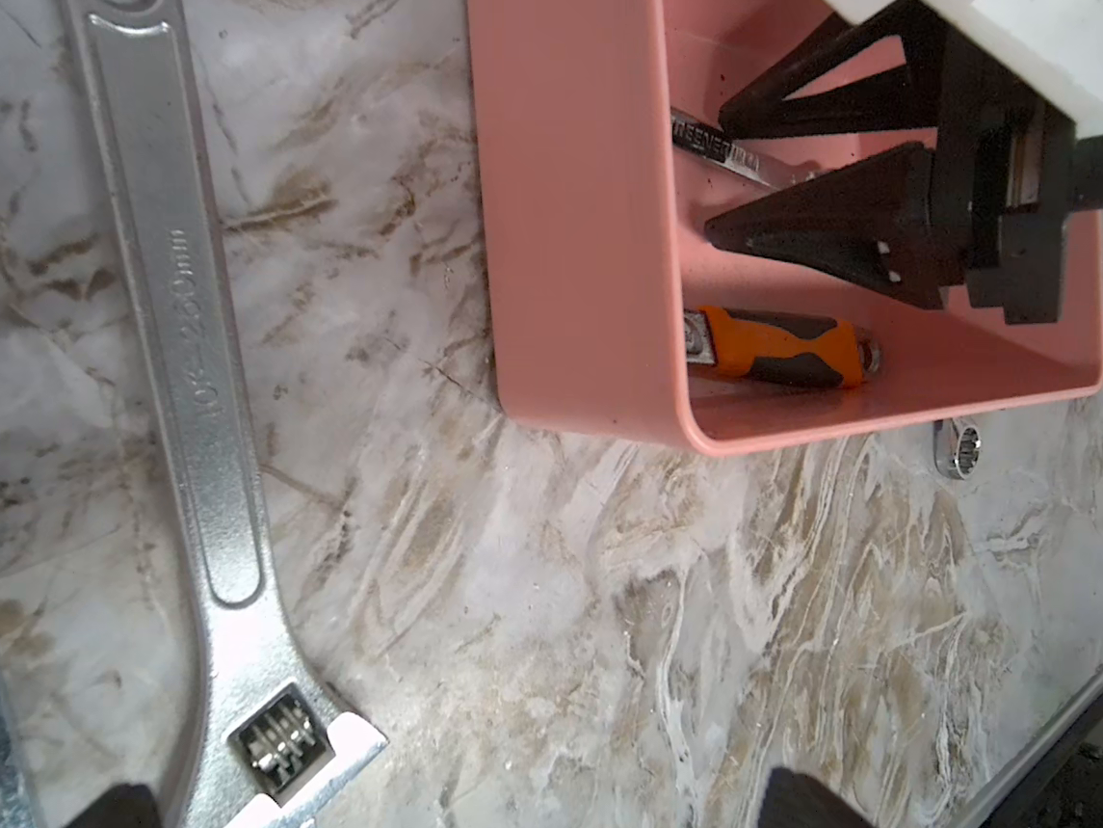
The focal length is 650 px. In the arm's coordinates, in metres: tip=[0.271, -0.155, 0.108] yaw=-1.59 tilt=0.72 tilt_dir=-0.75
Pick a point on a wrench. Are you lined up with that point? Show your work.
Wrench: at (283, 744)
Spot straight below the gripper: (298, 664)
Offset right in the image: about -0.004 m
Offset up in the image: about -0.018 m
Image right, in the arm's axes = (cos(yaw), sin(yaw)) = (cos(-1.59), sin(-1.59)) = (-0.019, -1.000)
Image up, in the arm's axes = (-sin(yaw), cos(yaw)) = (1.000, -0.019)
Move = offset right * image right + offset up * image up = -0.004 * (-0.019, -1.000) + (-0.018) * (1.000, -0.019) = (-0.018, 0.004) m
Target = tip + move = (0.271, -0.155) + (-0.018, 0.004) = (0.253, -0.151) m
Length of the move = sqrt((-0.018)^2 + 0.004^2) = 0.018 m
Lined up (within 0.02 m)? 0.018 < 0.02, so yes
